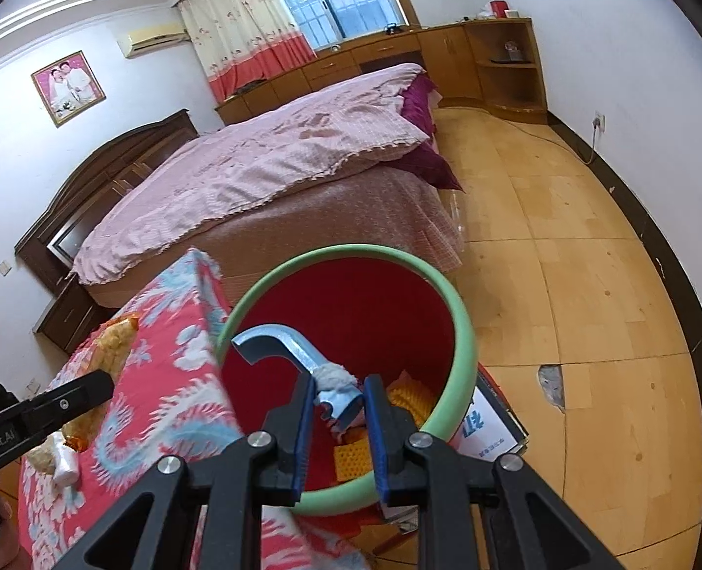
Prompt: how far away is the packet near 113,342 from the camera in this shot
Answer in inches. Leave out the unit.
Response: 5.3

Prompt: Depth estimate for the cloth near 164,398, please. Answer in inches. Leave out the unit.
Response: 8.5

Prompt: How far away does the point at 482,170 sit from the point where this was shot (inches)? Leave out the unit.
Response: 53.3

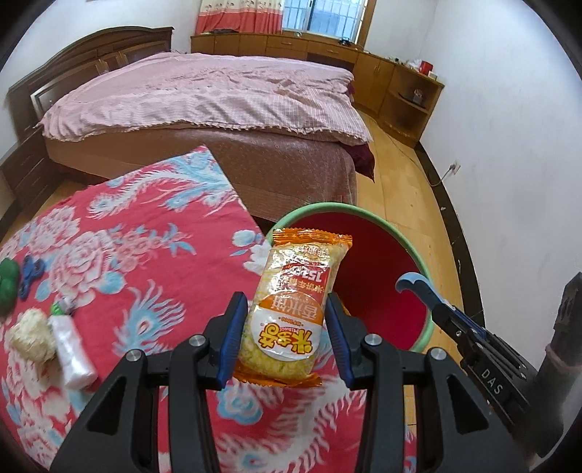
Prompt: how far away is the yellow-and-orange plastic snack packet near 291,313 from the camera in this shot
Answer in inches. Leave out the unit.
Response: 4.1

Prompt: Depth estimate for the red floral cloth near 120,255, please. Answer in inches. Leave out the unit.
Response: 7.9

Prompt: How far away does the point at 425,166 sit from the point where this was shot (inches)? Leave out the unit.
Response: 65.3

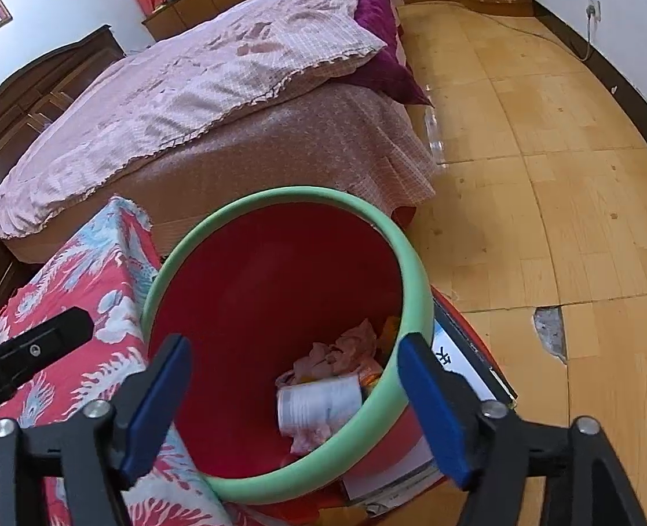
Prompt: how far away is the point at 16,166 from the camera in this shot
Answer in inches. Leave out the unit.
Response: 56.0

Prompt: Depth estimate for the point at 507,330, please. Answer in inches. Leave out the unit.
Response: 26.0

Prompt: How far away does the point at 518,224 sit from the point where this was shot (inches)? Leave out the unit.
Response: 31.2

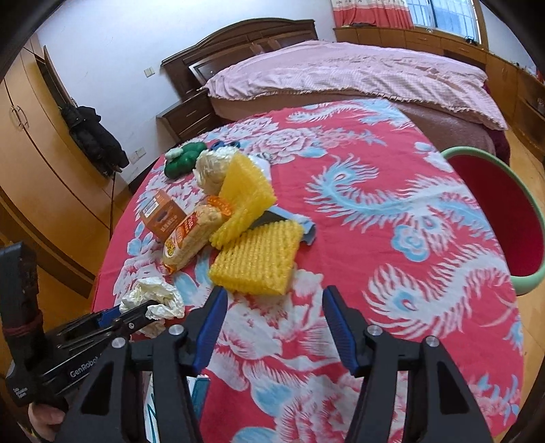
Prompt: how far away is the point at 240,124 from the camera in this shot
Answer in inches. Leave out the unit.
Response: 16.3

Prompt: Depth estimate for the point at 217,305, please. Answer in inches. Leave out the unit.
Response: 3.9

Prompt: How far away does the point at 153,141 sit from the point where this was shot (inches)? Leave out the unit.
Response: 63.8

